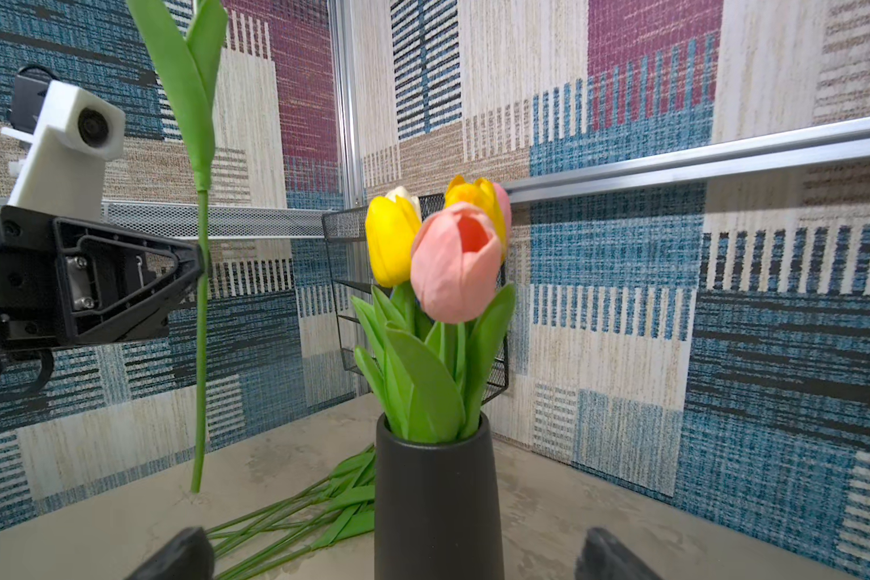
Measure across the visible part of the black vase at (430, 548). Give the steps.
Actual span ~ 7.7 cm
Edges: (375, 549), (501, 547)
Span in the image = sqrt((501 - 375)**2 + (549 - 547)**2) = 126 px
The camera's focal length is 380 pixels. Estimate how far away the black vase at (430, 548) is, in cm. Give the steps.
Depth = focal length * actual span / span in the image = 380 * 7.7 / 126 = 23.2 cm
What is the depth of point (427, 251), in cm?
13.8
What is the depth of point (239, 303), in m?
0.754
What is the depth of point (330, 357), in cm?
90.2
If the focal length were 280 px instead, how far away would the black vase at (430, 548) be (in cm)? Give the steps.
Depth = focal length * actual span / span in the image = 280 * 7.7 / 126 = 17.1 cm
